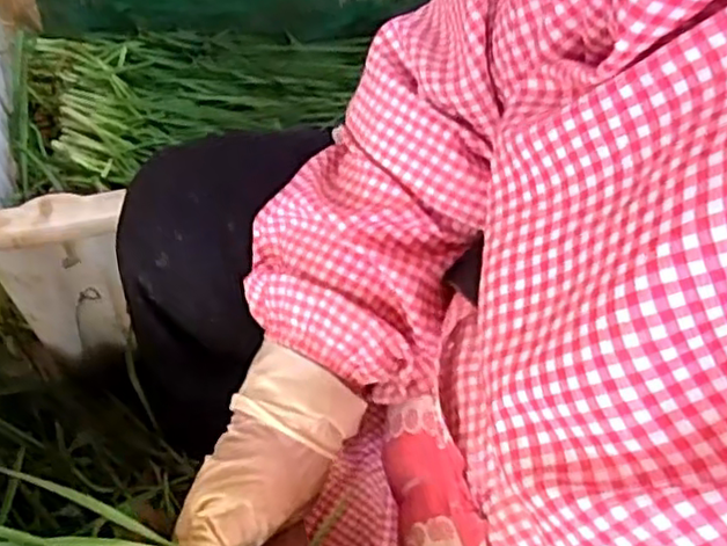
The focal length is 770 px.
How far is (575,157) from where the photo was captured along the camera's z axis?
24.8 cm

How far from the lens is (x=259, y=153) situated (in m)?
0.431

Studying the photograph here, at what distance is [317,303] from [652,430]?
0.182 metres

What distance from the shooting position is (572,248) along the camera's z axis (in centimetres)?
24.0

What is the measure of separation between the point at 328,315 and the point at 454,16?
148 mm

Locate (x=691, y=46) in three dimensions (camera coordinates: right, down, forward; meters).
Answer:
(0.085, -0.060, 0.219)

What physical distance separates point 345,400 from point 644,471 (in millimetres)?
174

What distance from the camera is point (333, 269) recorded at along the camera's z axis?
1.216 feet

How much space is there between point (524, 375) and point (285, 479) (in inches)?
5.97

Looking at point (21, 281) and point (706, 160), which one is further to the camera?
point (21, 281)

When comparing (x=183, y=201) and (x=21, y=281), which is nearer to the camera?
(x=183, y=201)

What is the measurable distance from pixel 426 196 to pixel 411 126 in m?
0.033

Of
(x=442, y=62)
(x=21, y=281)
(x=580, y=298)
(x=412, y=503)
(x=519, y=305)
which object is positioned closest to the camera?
(x=580, y=298)

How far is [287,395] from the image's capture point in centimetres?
35.5

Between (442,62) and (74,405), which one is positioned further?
(74,405)

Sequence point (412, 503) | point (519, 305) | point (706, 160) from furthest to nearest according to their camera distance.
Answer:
1. point (412, 503)
2. point (519, 305)
3. point (706, 160)

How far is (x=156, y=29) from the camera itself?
899mm

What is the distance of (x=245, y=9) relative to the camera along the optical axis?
3.033ft

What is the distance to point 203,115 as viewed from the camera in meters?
0.798

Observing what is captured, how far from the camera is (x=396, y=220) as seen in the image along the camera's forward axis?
0.364 meters

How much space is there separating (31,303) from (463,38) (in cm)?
43.5

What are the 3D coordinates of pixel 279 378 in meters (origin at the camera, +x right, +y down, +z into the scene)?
(-0.040, 0.049, 0.359)

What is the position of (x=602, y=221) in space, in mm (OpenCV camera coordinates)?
(66, -15, 232)
